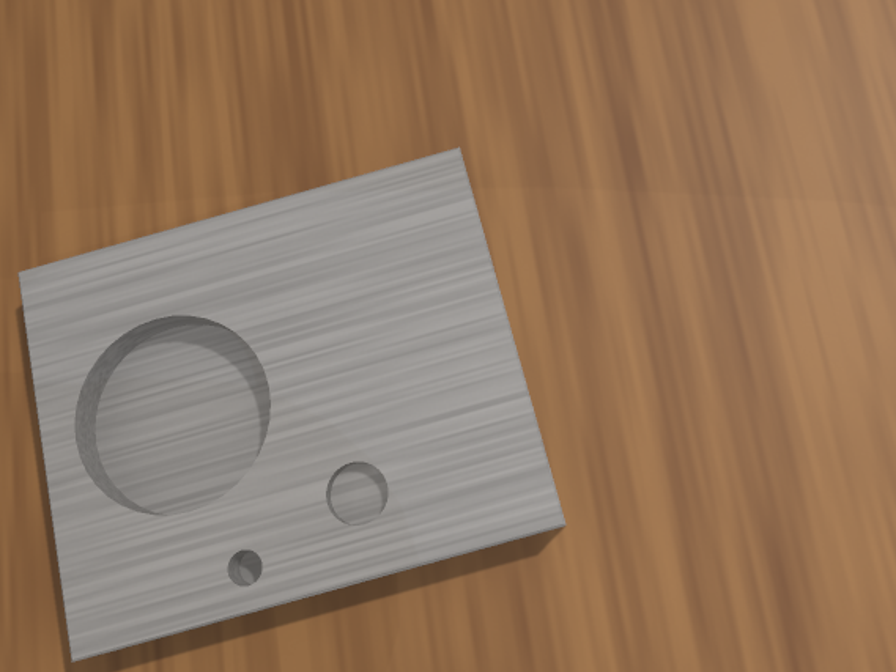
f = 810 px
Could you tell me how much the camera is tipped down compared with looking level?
74 deg
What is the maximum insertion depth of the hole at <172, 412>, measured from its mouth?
0.8 centimeters
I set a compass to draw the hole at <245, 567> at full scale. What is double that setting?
0.7 centimeters
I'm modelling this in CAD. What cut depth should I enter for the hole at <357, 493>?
0.3 centimeters
